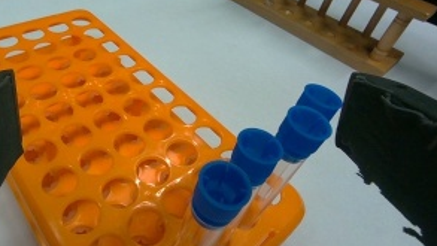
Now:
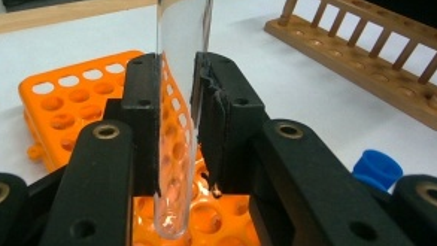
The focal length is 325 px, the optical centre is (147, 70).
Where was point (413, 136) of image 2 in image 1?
hidden
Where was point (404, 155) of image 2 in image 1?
hidden
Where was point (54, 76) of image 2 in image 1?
out of view
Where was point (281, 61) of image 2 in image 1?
[234, 21]
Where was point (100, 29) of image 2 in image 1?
out of view
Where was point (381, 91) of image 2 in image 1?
[327, 46]
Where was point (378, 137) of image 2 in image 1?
hidden
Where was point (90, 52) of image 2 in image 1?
[35, 17]
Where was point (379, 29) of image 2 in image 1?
out of view
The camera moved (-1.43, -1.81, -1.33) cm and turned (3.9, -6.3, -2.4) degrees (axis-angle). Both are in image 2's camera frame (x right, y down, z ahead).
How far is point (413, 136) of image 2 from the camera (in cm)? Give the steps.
In image 1: hidden, so can't triangulate
Depth ≈ 33.1 cm
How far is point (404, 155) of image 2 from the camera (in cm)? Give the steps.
In image 1: hidden, so can't triangulate
Depth ≈ 30.9 cm
